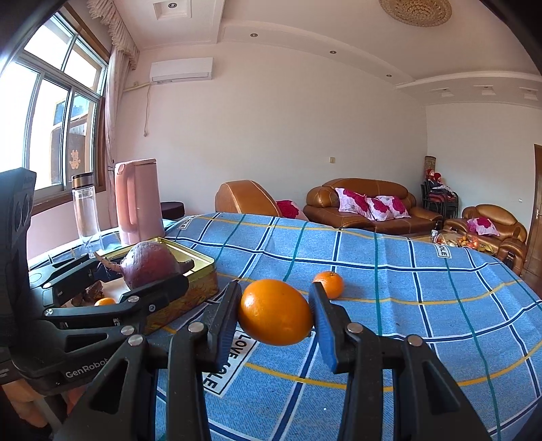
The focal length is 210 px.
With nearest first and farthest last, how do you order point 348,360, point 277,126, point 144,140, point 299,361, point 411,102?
point 348,360
point 299,361
point 144,140
point 277,126
point 411,102

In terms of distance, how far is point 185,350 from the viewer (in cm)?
6.0

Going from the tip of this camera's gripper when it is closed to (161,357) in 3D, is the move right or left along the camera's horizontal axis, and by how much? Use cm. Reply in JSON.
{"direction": "left", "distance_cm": 4.4}

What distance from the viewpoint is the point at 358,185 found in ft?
9.054

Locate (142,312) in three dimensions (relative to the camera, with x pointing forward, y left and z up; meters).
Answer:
(0.098, 0.076, -0.046)

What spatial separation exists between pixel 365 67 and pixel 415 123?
159.8 centimetres

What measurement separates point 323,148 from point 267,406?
9.891 feet

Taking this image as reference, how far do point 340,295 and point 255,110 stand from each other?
2.642 metres

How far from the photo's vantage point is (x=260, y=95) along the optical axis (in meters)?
2.267

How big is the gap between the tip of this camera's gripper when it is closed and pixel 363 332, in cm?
6.9

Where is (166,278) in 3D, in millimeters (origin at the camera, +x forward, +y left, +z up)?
(129, 74, -31)

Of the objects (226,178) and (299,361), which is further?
(226,178)

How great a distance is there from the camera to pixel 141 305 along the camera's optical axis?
0.099 m

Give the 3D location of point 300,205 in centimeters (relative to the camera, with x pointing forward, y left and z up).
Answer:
(287.6, -38.6, 38.8)

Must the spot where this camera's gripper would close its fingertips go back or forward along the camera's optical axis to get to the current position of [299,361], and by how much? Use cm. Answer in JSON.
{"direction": "forward", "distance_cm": 5.9}

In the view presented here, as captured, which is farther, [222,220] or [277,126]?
[277,126]

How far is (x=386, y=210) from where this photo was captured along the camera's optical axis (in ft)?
7.912

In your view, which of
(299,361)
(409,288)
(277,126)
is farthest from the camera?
(277,126)

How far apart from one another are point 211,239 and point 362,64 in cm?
368.2

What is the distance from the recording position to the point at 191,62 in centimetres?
173.8

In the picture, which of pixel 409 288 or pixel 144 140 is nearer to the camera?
pixel 409 288

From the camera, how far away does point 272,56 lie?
6.894 ft

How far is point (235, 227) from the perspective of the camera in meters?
0.485

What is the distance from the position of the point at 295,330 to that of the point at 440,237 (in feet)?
6.406

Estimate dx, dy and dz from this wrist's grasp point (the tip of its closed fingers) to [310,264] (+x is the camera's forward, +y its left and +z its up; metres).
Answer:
(0.248, -0.067, -0.020)

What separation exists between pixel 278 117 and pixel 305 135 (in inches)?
17.74

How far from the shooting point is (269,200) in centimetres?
143.1
